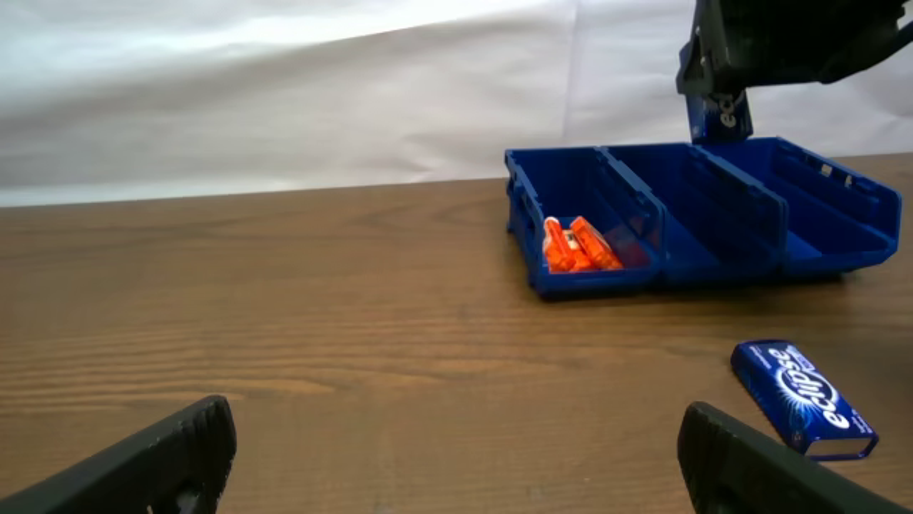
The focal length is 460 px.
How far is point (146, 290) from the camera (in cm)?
42.3
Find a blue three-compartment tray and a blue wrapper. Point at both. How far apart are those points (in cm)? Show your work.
Blue three-compartment tray: at (733, 213), depth ≈ 41.2 cm
Blue wrapper: at (822, 427), depth ≈ 25.5 cm
Offset in the image plane ≈ 14.3 cm
Depth offset = 41.2 − 25.5 = 15.7 cm
Straight-line distance = √(offset in the image plane² + depth offset²) = √(14.3² + 15.7²) = 21.2 cm
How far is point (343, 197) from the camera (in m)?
0.584
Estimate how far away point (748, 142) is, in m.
0.487
